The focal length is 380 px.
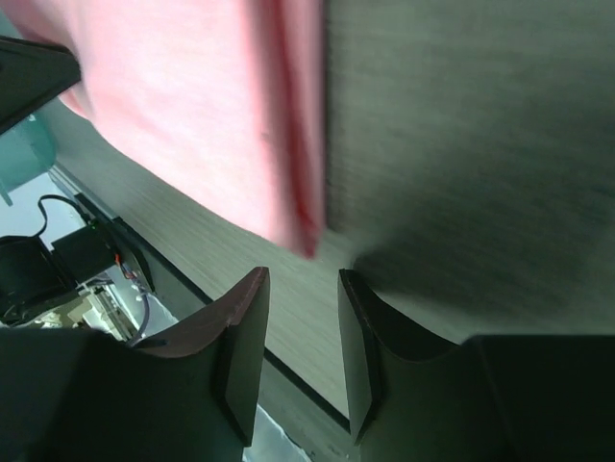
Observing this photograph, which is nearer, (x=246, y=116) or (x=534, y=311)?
(x=534, y=311)

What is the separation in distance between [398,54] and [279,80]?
1.48 inches

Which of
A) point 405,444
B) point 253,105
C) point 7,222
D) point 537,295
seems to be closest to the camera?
point 405,444

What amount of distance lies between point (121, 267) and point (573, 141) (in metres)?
0.530

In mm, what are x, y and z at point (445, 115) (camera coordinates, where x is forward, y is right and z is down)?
(87, 32, -27)

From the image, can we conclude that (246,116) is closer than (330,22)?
No

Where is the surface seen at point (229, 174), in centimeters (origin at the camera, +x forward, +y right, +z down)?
(15.0, -3.2, -2.2)

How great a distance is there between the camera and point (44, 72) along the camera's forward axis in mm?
196

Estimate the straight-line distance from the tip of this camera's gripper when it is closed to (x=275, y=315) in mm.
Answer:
88

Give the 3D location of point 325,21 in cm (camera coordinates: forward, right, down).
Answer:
(9.7, 0.4, -5.4)

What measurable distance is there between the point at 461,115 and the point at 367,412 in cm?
7.1

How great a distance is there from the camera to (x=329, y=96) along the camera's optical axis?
0.360 ft

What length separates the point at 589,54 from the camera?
0.063 metres

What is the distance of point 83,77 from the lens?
0.678ft

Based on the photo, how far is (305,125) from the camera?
0.383 ft

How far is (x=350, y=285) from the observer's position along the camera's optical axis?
12.3 centimetres

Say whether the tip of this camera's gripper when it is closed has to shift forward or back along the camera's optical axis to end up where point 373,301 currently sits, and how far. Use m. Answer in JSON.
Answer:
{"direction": "back", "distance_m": 0.044}

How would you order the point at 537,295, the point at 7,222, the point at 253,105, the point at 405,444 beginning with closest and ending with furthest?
the point at 405,444 < the point at 537,295 < the point at 253,105 < the point at 7,222

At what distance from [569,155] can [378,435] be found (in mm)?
67

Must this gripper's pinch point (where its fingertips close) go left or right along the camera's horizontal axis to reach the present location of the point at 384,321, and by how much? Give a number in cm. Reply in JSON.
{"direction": "right", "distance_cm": 2.1}

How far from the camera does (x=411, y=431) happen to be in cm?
6.0

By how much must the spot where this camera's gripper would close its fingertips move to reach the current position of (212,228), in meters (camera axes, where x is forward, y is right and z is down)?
(0.082, -0.056, -0.019)

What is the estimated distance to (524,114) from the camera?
0.075 metres

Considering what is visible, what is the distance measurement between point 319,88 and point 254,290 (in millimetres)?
63

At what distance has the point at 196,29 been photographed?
0.120 m

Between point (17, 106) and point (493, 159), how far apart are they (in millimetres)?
227

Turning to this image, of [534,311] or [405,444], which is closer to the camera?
[405,444]
